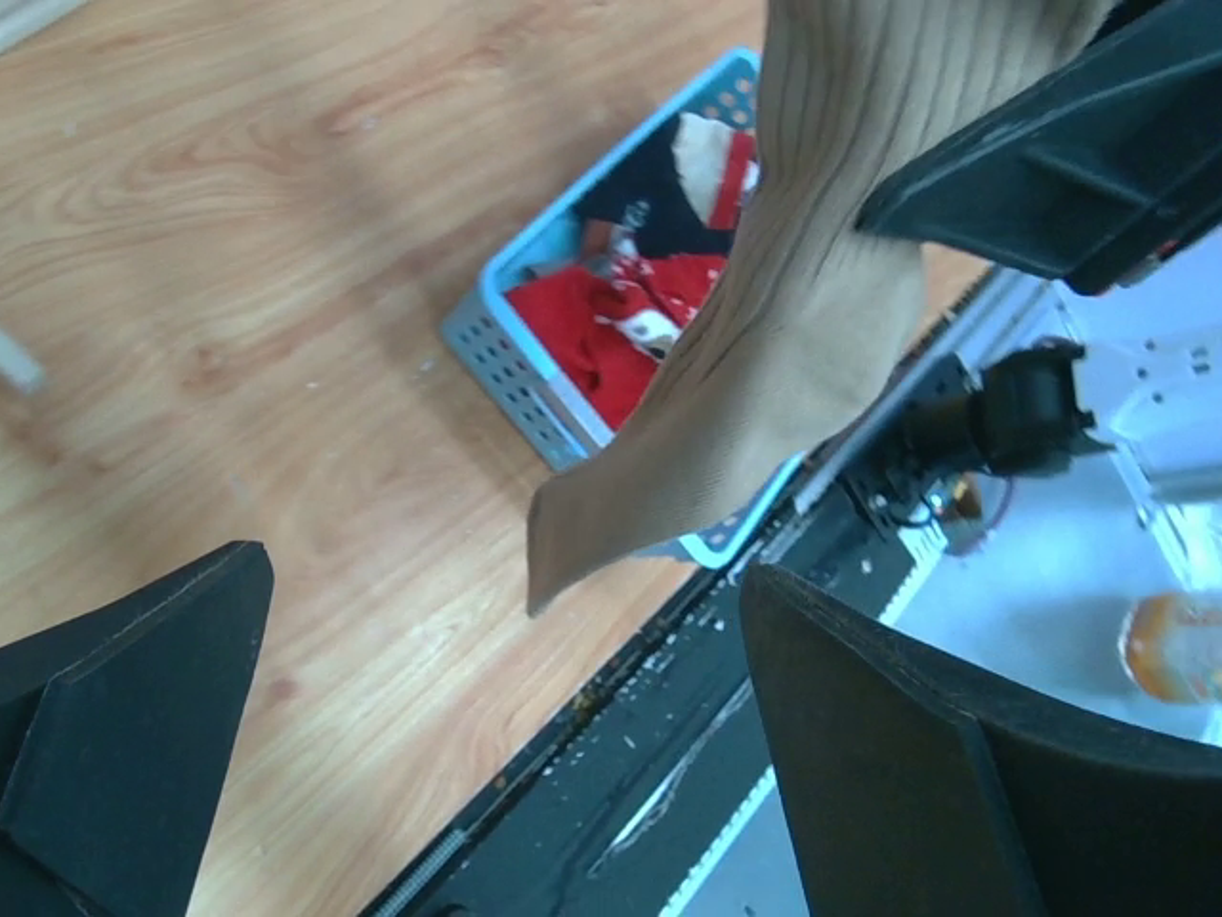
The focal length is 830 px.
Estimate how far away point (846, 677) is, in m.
0.102
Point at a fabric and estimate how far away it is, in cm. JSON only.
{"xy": [604, 323], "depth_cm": 49.0}
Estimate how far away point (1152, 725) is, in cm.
78.8
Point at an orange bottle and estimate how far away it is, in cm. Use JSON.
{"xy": [1205, 644], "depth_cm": 71.6}
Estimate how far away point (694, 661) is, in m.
0.543
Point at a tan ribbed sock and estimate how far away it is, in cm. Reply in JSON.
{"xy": [884, 71], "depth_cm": 15.8}
